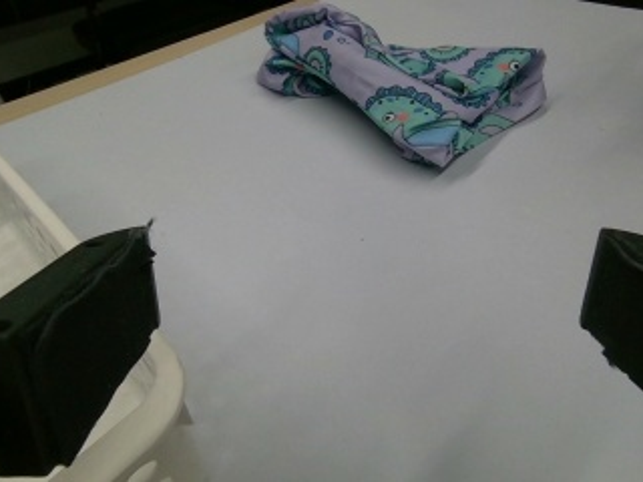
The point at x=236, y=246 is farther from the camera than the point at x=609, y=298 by 16.6 centimetres.
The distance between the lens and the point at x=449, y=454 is 15.9 centimetres.
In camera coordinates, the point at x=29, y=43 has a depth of 127.2 centimetres.
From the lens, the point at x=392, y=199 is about 26.5 centimetres away.
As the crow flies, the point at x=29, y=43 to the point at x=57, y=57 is 7.4 centimetres.
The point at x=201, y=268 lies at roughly 23.4 centimetres from the camera.
